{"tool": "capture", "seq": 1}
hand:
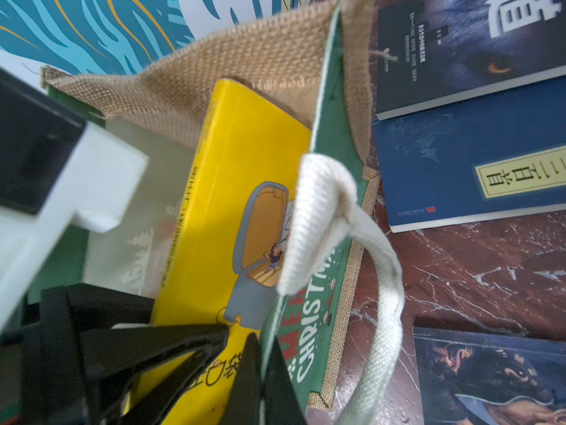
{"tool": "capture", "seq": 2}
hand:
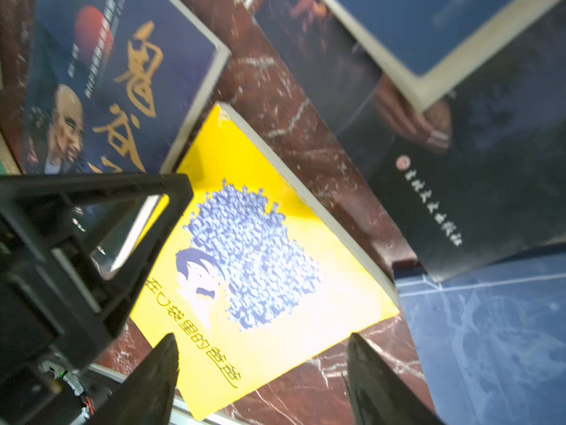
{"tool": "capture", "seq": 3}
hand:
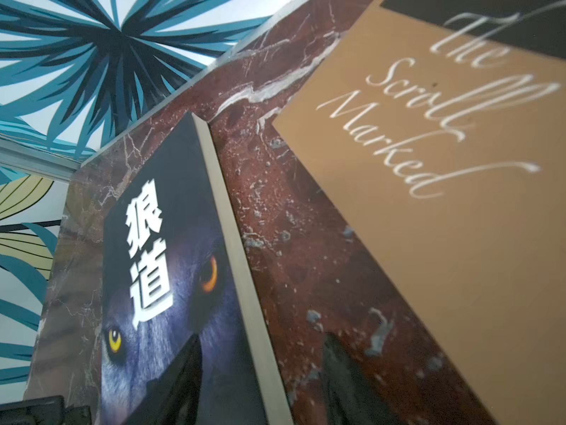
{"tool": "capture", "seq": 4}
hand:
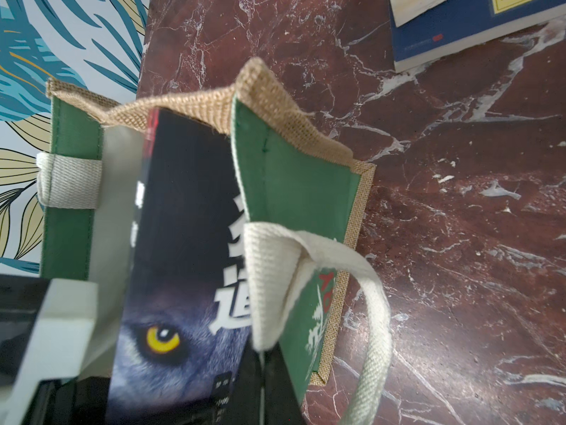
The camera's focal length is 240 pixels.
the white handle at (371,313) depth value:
12 cm
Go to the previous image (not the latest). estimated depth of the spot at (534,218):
6 cm
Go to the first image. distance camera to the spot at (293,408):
6 cm
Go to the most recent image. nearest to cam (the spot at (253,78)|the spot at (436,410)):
the spot at (253,78)
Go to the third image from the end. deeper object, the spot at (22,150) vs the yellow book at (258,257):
the spot at (22,150)
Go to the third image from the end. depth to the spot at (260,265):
15 cm
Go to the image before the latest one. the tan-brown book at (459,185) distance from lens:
7 cm
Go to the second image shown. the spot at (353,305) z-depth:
14 cm
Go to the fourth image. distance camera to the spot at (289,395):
7 cm
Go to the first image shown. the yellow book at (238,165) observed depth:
11 cm
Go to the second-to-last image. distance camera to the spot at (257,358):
10 cm
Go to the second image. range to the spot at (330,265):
14 cm
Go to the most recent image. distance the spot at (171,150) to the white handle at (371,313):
11 cm
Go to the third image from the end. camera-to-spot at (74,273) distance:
8 cm
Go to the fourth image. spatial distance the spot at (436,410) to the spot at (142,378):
28 cm
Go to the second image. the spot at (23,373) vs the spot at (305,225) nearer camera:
the spot at (23,373)
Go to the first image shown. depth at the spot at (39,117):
6 cm
